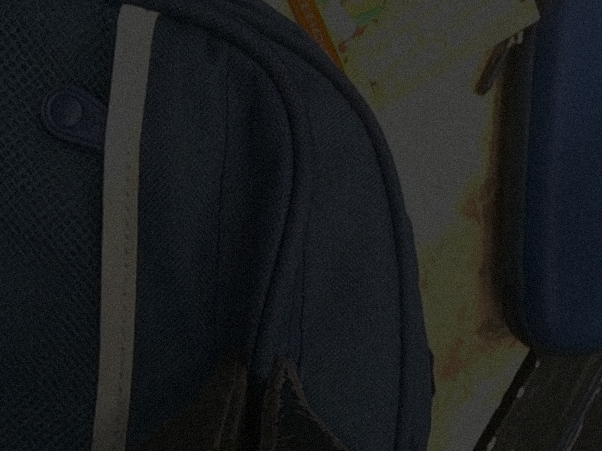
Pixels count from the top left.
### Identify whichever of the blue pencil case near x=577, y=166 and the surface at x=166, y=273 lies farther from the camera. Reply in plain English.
Seen from the camera, of the blue pencil case near x=577, y=166 and the surface at x=166, y=273 the further one is the blue pencil case near x=577, y=166.

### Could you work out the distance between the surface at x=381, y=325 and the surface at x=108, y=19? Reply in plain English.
A string stretched from the surface at x=381, y=325 to the surface at x=108, y=19 would measure 108 mm.

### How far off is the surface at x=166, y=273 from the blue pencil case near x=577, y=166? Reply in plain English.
Measured point to point, the blue pencil case near x=577, y=166 and the surface at x=166, y=273 are 282 mm apart.

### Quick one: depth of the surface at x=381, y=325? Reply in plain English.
Measured from the camera, the surface at x=381, y=325 is 159 mm away.

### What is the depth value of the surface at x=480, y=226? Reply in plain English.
The surface at x=480, y=226 lies at roughly 356 mm from the camera.

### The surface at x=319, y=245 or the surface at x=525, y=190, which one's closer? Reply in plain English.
Between the surface at x=525, y=190 and the surface at x=319, y=245, the one that comes first in depth is the surface at x=319, y=245.

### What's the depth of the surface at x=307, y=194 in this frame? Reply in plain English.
The estimated depth of the surface at x=307, y=194 from the camera is 146 mm.

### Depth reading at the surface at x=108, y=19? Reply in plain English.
The surface at x=108, y=19 lies at roughly 145 mm from the camera.

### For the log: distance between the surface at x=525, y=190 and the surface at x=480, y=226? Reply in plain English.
The actual distance between the surface at x=525, y=190 and the surface at x=480, y=226 is close to 35 mm.

